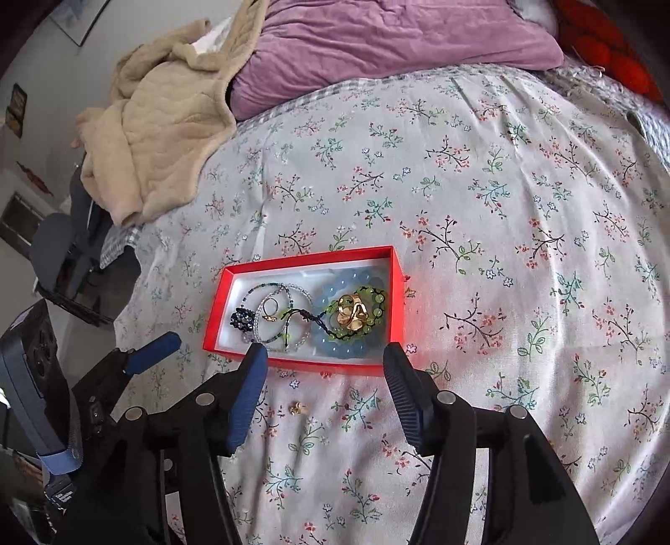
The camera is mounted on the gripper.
<question>Compute the depth of the spot at pixel x=259, y=78 in camera coordinates. In millimeters, please. Number only.</question>
<answer>445</answer>
<question>Is the spot at pixel x=285, y=163 more than 180 millimetres from where the picture was taken?</question>
<answer>yes</answer>
<question>In the actual world, the spot at pixel x=285, y=163 is how far from the spot at pixel x=155, y=138? In millimeters, please. Number only.</question>
<answer>550</answer>
<question>Is the camera closer to the spot at pixel x=155, y=138 than to the spot at pixel x=129, y=368?</question>
<answer>no</answer>
<question>Guess how far the spot at pixel x=340, y=459 is from the lens. In millimeters, please. Number only.</question>
<answer>183</answer>
<question>Measure the straight-line distance from the spot at pixel x=346, y=260 to the spot at pixel x=129, y=368. In millimeters, please. Number only.</question>
<answer>211</answer>
<question>I want to know how far the spot at pixel x=346, y=260 is from the camera. In millimeters, please. Number only.</question>
<answer>218</answer>
